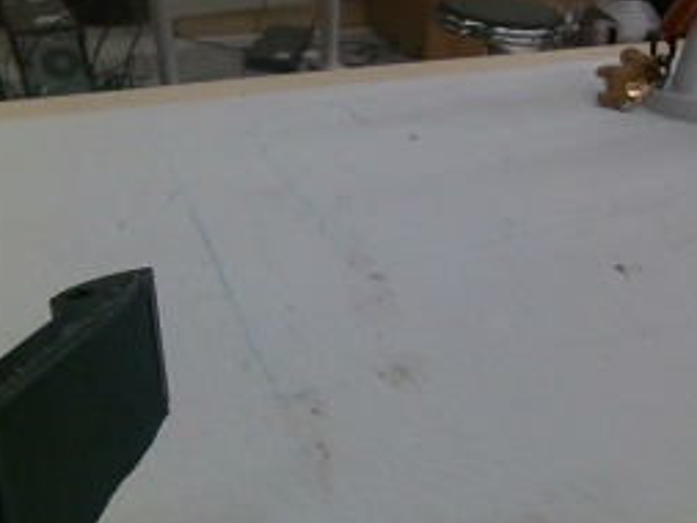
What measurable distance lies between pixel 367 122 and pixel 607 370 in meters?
0.231

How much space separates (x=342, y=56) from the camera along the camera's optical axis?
2.354 metres

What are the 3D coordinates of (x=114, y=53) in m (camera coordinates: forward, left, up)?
(2.232, 0.848, 0.758)

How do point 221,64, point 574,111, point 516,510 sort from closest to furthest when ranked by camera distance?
point 516,510
point 574,111
point 221,64

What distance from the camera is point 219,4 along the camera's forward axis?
6.057 feet

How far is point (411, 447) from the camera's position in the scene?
0.192 meters

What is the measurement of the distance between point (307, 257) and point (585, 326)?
0.402 ft

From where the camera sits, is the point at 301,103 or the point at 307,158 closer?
the point at 307,158

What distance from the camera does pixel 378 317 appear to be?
240 mm

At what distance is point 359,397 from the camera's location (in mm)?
208

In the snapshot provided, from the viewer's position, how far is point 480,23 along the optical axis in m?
1.328

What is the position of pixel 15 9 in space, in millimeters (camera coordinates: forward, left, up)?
(1570, 844, 641)

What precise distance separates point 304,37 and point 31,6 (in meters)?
0.984

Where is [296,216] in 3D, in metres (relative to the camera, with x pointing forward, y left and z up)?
(0.297, 0.025, 0.022)

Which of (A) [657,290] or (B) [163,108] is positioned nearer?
(A) [657,290]

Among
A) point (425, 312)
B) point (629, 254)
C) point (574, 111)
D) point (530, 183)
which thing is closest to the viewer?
point (425, 312)

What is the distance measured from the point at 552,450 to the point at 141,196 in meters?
0.224

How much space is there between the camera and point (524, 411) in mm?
204

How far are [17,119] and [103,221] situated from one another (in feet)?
0.451

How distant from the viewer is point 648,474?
0.605 feet

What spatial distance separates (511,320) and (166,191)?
183mm

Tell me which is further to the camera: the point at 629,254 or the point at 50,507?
the point at 629,254

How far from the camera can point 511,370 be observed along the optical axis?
0.720ft
